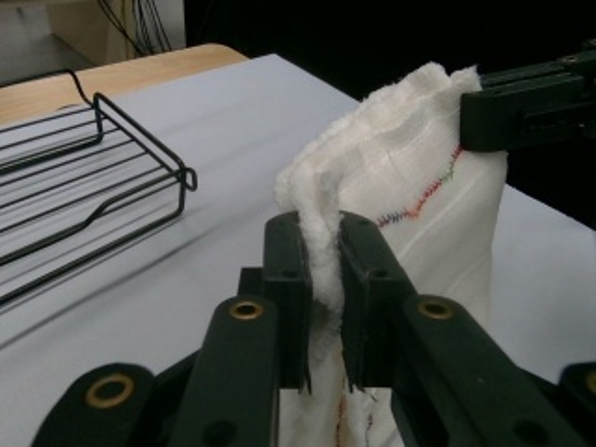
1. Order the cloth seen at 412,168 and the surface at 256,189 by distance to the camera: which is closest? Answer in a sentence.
The nearer to the camera, of the cloth seen at 412,168 and the surface at 256,189, is the cloth seen at 412,168.
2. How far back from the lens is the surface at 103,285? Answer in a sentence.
The range from the camera to the surface at 103,285 is 23.2 cm.
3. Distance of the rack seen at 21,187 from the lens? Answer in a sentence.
The z-distance from the camera to the rack seen at 21,187 is 27.2 cm.
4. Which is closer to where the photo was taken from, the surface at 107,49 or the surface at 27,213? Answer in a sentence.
Weighing the surface at 107,49 against the surface at 27,213 for camera distance, the nearer is the surface at 27,213.
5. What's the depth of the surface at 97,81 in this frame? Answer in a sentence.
By my estimate, the surface at 97,81 is 42.6 cm from the camera.
